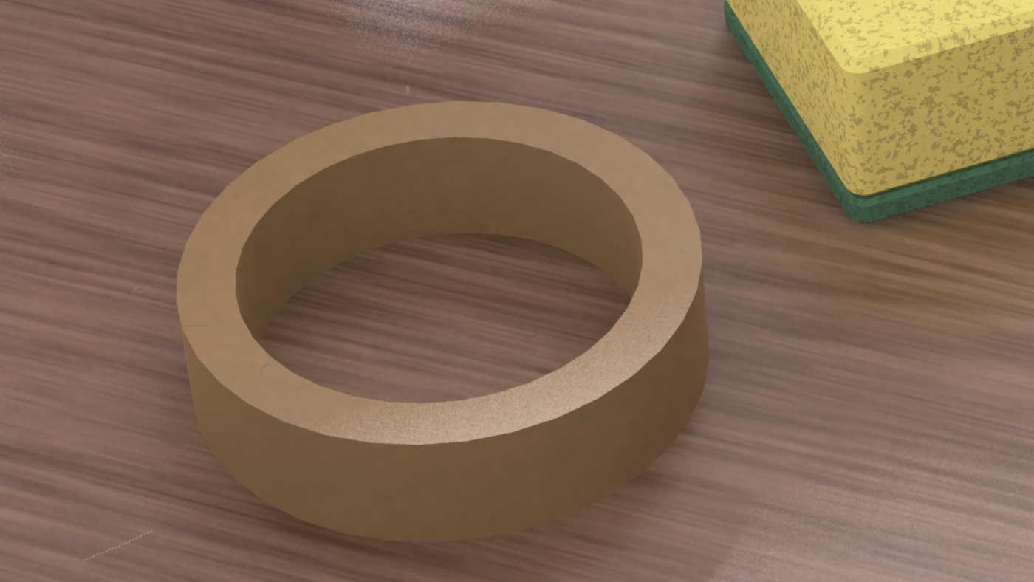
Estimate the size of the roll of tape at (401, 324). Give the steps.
Real size: about 9.6 cm
Endpoints: (183, 341), (704, 301)
Size in pixels = sqrt((704 - 183)^2 + (341 - 301)^2) = 523 px
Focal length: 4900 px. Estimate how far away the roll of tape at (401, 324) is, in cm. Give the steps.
Depth = focal length * real size / size in pixels = 4900 * 9.6 / 523 = 89.9 cm
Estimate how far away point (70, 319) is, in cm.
94.3
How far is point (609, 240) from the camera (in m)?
0.933
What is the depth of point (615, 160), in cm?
92.8
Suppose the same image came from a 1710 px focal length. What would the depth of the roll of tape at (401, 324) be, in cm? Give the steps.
Depth = focal length * real size / size in pixels = 1710 * 9.6 / 523 = 31.4 cm
